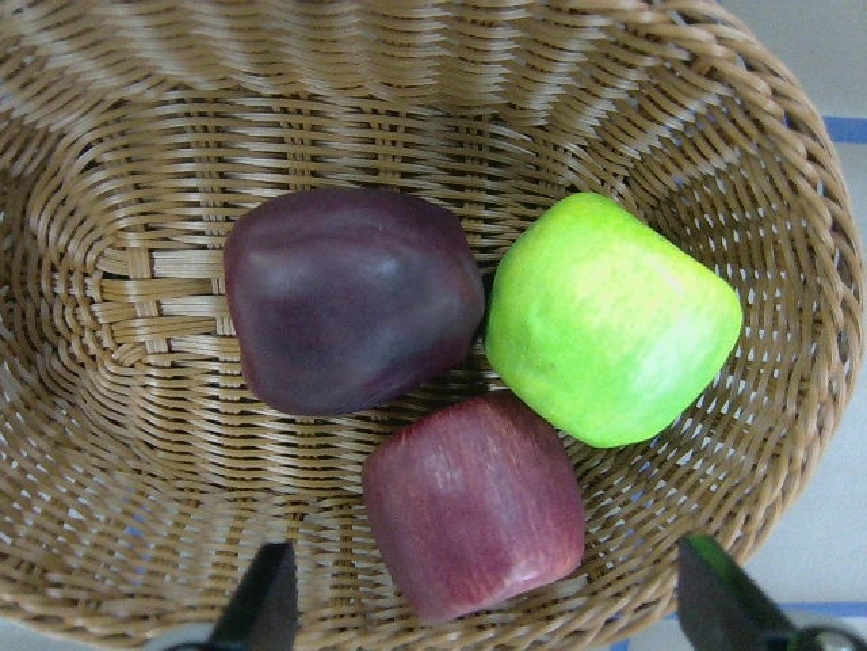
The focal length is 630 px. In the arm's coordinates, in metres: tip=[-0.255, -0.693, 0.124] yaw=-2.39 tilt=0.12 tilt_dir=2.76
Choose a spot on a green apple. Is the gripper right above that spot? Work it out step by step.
Green apple: at (612, 326)
Going straight down, the gripper lands at: (465, 471)
Offset right in the picture ≈ 0.045 m
Offset up in the picture ≈ 0.048 m
Picture right, in the arm's axes = (cos(yaw), sin(yaw)) = (cos(-2.39), sin(-2.39)) = (-0.731, -0.683)
Picture up, in the arm's axes = (-sin(yaw), cos(yaw)) = (0.683, -0.731)
Move = offset right × picture right + offset up × picture up = 0.045 × (-0.731, -0.683) + 0.048 × (0.683, -0.731) = (0.000, -0.066) m
Target = tip + move = (-0.255, -0.693) + (0.000, -0.066) = (-0.255, -0.759) m
Distance to move = √(0.000² + (-0.066)²) = 0.066 m
Lined up (within 0.02 m)? 0.066 ≥ 0.02, so no
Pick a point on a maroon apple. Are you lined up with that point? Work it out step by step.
Maroon apple: at (474, 502)
Going straight down, the gripper lands at: (465, 471)
Offset right in the picture ≈ 0.002 m
Offset up in the picture ≈ -0.009 m
Picture right, in the arm's axes = (cos(yaw), sin(yaw)) = (cos(-2.39), sin(-2.39)) = (-0.731, -0.683)
Picture up, in the arm's axes = (-sin(yaw), cos(yaw)) = (0.683, -0.731)
Move = offset right × picture right + offset up × picture up = 0.002 × (-0.731, -0.683) + (-0.009) × (0.683, -0.731) = (-0.008, 0.005) m
Target = tip + move = (-0.255, -0.693) + (-0.008, 0.005) = (-0.263, -0.688) m
Distance to move = √((-0.008)² + 0.005²) = 0.009 m
Lined up (within 0.02 m)? 0.009 < 0.02, so yes
